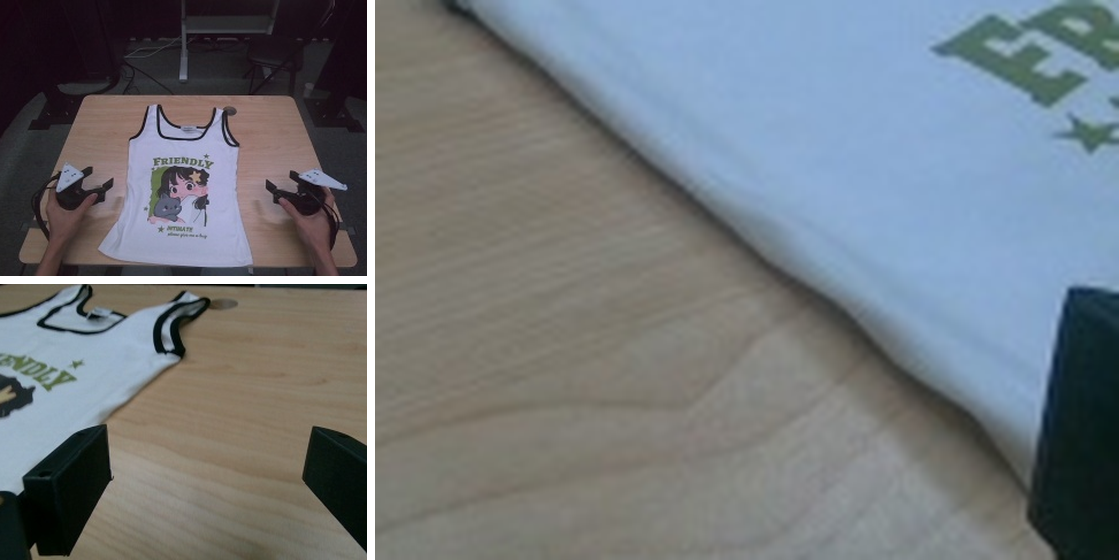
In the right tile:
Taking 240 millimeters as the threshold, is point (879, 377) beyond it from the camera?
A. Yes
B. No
B
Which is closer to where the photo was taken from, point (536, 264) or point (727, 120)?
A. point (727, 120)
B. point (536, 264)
B
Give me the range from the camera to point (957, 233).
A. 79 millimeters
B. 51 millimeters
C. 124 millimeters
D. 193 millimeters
D
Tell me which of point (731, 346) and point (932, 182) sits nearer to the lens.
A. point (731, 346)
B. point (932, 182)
A
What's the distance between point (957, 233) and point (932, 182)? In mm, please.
14 millimeters.
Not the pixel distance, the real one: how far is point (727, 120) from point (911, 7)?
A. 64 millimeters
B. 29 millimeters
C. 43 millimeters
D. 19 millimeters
A
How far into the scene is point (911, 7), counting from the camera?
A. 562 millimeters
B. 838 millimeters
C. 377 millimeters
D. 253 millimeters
D
